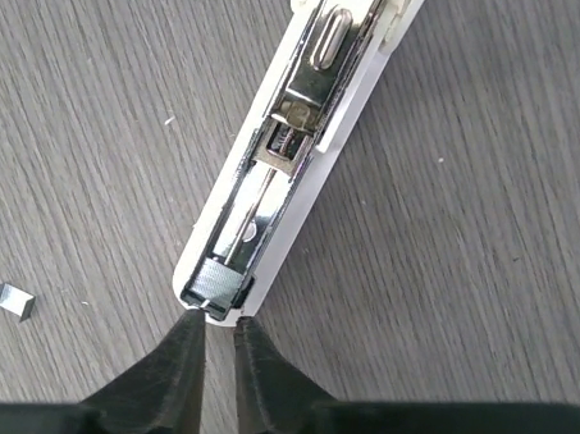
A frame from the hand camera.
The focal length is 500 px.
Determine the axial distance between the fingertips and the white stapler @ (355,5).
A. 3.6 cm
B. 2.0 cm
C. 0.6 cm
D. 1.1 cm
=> A.
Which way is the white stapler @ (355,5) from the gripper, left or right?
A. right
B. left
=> A.
